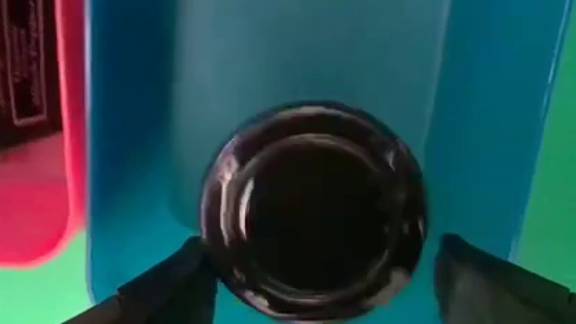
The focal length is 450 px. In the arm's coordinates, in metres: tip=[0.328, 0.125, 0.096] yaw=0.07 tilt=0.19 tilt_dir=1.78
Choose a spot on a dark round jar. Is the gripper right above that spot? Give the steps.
Dark round jar: at (313, 211)
Where the gripper would land: (323, 259)
Gap right in the image: about -0.004 m
Gap up in the image: about 0.016 m
Image right, in the arm's axes = (cos(yaw), sin(yaw)) = (cos(0.07), sin(0.07)) = (0.998, 0.070)
Image up, in the arm's axes = (-sin(yaw), cos(yaw)) = (-0.070, 0.998)
Move = gap right * image right + gap up * image up = -0.004 * (0.998, 0.070) + 0.016 * (-0.070, 0.998) = (-0.005, 0.016) m
New position = tip + move = (0.328, 0.125) + (-0.005, 0.016) = (0.323, 0.141) m
Length of the move = sqrt((-0.005)^2 + 0.016^2) = 0.017 m
Lined up (within 0.02 m)? 0.017 < 0.02, so yes
